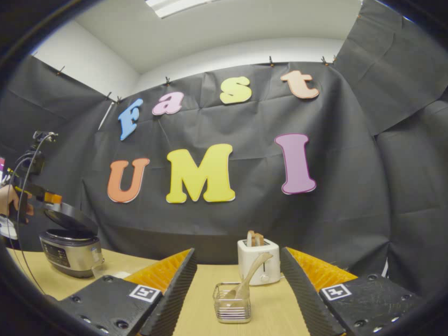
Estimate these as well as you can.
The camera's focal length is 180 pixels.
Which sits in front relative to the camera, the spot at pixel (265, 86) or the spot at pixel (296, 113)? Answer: In the comparison between the spot at pixel (265, 86) and the spot at pixel (296, 113), the closer to the camera is the spot at pixel (296, 113).
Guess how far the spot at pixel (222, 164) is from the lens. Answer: The camera sees the spot at pixel (222, 164) at a depth of 837 mm.
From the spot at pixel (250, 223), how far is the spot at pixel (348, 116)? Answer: A string stretched from the spot at pixel (250, 223) to the spot at pixel (348, 116) would measure 781 mm.
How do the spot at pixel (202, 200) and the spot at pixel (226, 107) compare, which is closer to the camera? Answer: From the camera's viewpoint, the closer of the spot at pixel (202, 200) and the spot at pixel (226, 107) is the spot at pixel (202, 200).
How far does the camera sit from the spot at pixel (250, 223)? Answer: The spot at pixel (250, 223) lies at roughly 712 mm from the camera.
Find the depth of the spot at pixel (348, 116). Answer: The estimated depth of the spot at pixel (348, 116) from the camera is 708 mm.
